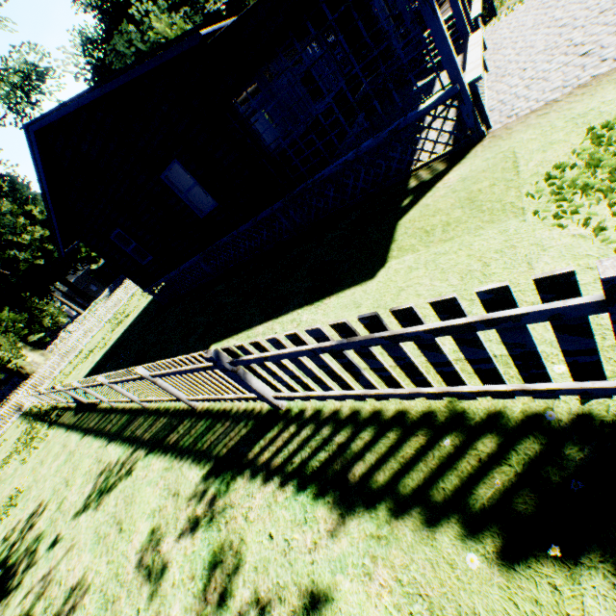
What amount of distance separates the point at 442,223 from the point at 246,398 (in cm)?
399

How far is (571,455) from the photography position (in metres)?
2.05

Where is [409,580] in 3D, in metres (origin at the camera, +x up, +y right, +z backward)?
(-1.91, 0.71, -2.15)

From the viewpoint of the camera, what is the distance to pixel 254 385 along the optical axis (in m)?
3.95

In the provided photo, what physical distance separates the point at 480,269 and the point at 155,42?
4390 cm

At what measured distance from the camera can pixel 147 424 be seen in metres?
6.78

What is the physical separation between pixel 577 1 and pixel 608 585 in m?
11.5

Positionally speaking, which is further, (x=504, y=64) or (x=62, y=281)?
(x=62, y=281)

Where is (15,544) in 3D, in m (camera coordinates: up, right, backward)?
(-5.38, -6.65, -7.01)

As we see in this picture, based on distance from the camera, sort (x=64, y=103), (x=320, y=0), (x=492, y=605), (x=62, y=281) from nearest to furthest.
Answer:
(x=492, y=605) < (x=320, y=0) < (x=64, y=103) < (x=62, y=281)

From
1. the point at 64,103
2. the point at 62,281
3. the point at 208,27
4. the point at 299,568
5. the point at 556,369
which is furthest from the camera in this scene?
the point at 62,281

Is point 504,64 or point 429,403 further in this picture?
point 504,64

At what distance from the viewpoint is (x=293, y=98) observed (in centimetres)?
2494

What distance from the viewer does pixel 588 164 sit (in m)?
3.65

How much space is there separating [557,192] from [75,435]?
1321 cm

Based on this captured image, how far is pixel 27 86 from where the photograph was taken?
1035 inches

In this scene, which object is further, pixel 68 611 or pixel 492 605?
pixel 68 611

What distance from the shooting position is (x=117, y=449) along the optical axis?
694 cm

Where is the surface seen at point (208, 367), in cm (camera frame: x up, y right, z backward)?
(-78, -131, -406)

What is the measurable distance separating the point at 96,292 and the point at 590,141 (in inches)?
3502

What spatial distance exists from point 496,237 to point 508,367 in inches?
75.0

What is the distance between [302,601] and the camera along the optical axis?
2.49 metres

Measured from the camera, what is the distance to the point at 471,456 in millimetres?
2416
